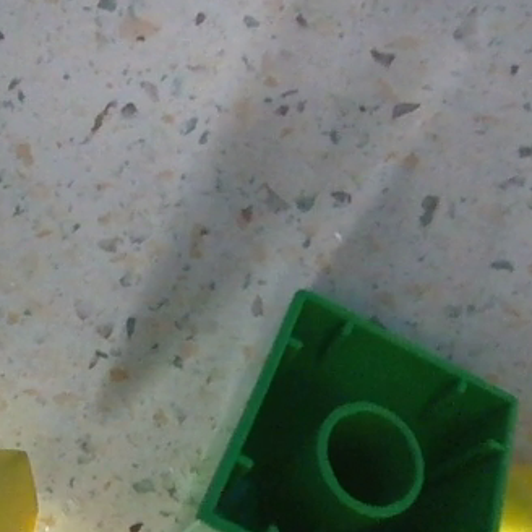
**Question:** Is the green lego at column 351, row 508 on the gripper's right or left side? Reply in plain English.
**Answer:** My answer: right.

**Question:** Camera-to-green lego at column 351, row 508 range (inches)? Reply in plain English.
**Answer:** 2.9 inches or so.

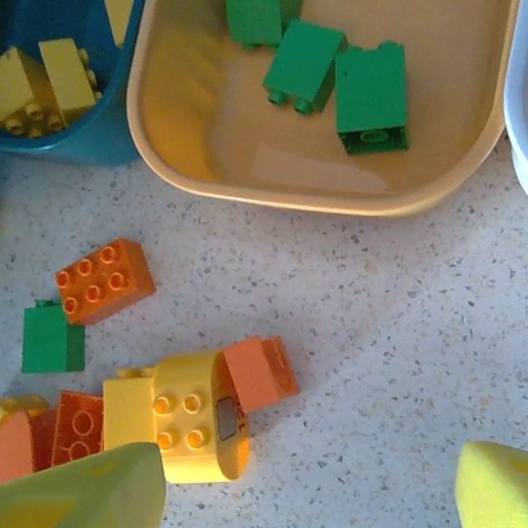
**Question:** Is the hollow green brick at column 264, row 1 on the gripper's right or left side? Reply in plain English.
**Answer:** My answer: left.

**Question:** Camera-to-orange brick at column 112, row 278 range (inches)? Reply in plain English.
**Answer:** 10.6 inches or so.

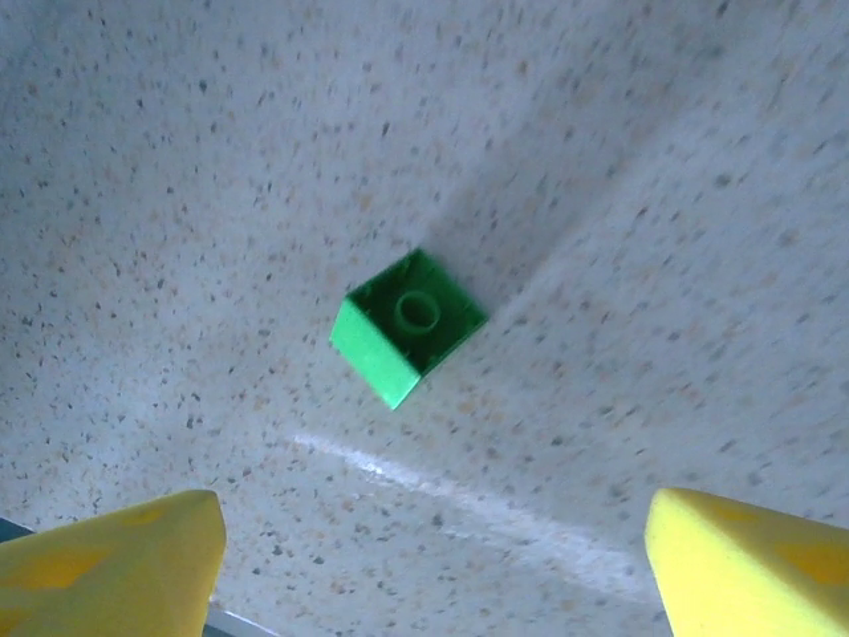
**Question:** Camera-to-green lego at column 407, row 317 range (inches)? Reply in plain English.
**Answer:** 6.0 inches or so.

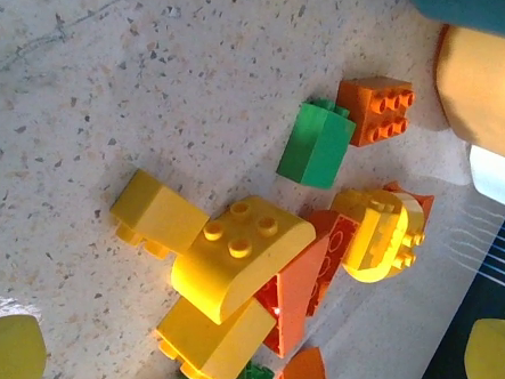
**Question:** Camera-to-green brick at column 317, row 147 range (inches)? Reply in plain English.
**Answer:** 8.5 inches or so.

